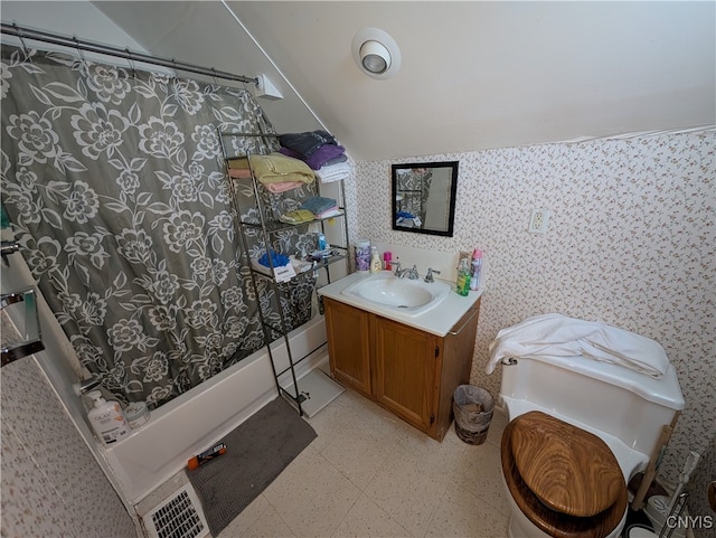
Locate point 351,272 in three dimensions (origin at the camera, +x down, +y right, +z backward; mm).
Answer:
(26, -47, -2068)

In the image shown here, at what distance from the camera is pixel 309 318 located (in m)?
2.11

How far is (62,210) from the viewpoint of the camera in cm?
102

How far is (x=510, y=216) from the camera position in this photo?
4.48ft

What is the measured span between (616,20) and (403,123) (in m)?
0.78

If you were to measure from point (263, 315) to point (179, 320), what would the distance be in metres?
0.48

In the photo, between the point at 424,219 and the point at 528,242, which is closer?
the point at 528,242

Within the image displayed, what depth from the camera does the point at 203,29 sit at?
118 cm

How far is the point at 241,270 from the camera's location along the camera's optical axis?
62.6 inches

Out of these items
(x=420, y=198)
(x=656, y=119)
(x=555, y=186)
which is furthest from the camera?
(x=420, y=198)

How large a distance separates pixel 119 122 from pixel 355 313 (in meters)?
1.35

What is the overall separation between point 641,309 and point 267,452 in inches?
78.3

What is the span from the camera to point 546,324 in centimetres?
127

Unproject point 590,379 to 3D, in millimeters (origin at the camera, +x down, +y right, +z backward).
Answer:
(459, 961, -1109)

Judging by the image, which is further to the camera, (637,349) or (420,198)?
(420,198)

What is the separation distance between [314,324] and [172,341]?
892 mm

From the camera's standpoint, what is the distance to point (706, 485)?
1.06 meters

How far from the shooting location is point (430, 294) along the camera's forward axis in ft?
5.06

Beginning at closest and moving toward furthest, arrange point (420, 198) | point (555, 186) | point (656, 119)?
point (656, 119) < point (555, 186) < point (420, 198)

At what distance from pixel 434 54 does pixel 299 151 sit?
774 mm

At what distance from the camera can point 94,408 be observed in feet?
3.80

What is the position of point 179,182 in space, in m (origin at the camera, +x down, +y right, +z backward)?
(-0.41, -0.84, -1.26)
